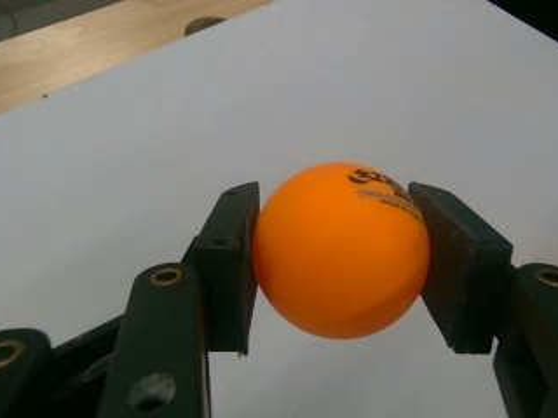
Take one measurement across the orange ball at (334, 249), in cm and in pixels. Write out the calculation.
Actual size ~ 4.1 cm
Endpoints: (253, 249), (428, 249)
Apparent size = 428 - 253 = 175 px
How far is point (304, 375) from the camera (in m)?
0.185
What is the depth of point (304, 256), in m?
0.082
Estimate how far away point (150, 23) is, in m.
0.341
